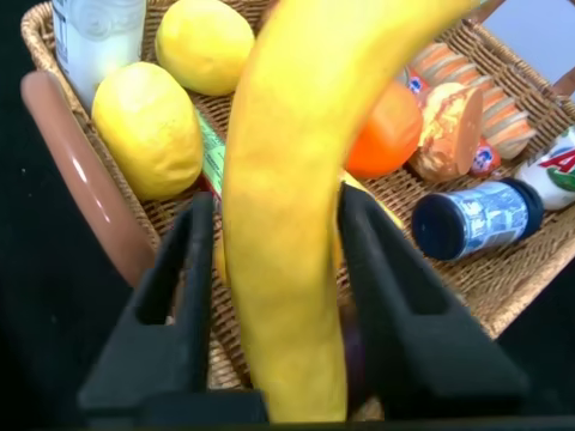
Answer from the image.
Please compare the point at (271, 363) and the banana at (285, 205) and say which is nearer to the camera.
Pretty sure it's the banana at (285, 205).
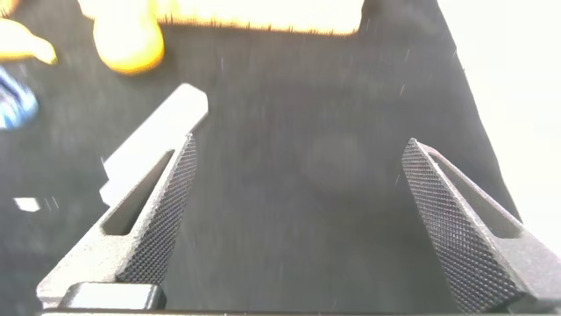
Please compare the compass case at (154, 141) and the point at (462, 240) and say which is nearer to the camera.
Pretty sure it's the point at (462, 240).
